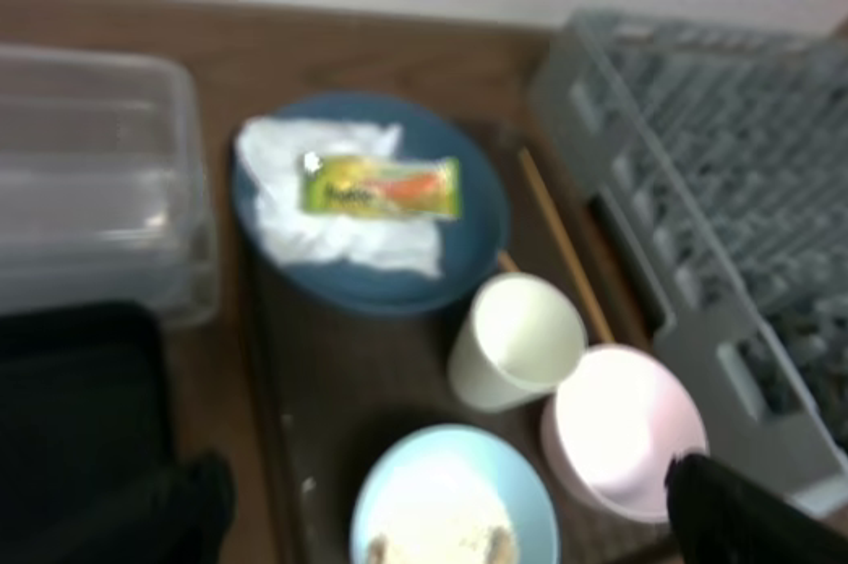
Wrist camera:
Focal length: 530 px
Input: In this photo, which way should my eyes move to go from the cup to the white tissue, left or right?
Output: left
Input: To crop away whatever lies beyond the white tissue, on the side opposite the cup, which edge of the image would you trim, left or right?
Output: left
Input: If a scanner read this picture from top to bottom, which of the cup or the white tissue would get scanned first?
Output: the white tissue
